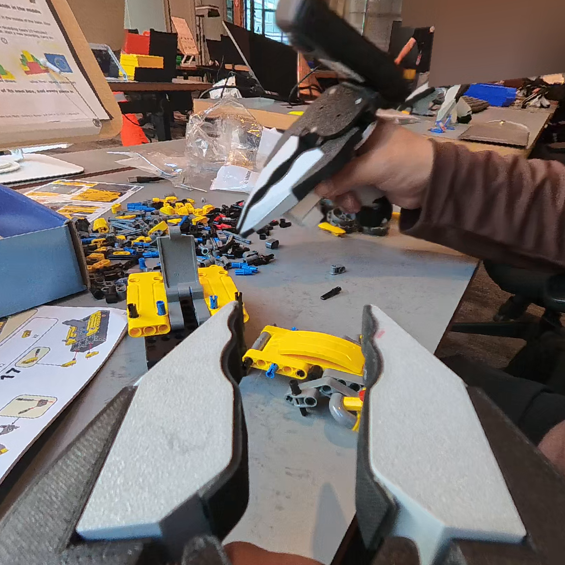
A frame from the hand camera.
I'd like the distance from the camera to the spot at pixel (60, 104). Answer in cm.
I'd estimate 59.5 cm.
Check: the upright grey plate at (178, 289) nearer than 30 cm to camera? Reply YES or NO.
YES
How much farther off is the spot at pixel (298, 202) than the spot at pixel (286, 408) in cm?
14.0 cm, approximately.
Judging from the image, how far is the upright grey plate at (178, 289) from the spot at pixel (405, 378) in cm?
Straight line: 18.9 cm.
